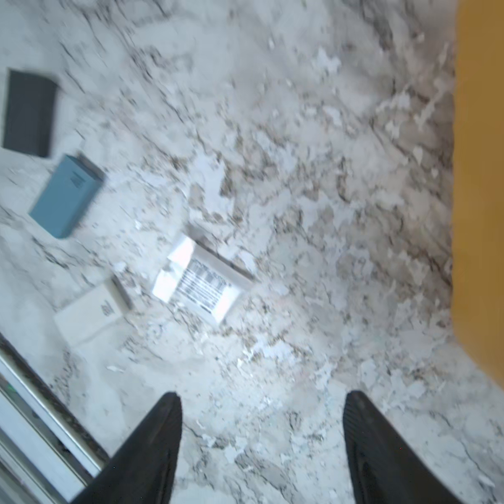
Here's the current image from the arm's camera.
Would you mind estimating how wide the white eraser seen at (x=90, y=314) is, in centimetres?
About 2.4 centimetres, judging by the image.
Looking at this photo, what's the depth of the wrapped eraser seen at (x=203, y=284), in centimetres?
Its depth is about 17.0 centimetres.
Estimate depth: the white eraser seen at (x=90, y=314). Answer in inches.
Maybe 7.2 inches.
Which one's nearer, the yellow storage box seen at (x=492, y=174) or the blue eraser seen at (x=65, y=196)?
Going with the yellow storage box.
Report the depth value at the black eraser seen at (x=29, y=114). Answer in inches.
It's roughly 6.7 inches from the lens.
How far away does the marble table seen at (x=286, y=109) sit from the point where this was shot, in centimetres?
Looks like 16.6 centimetres.
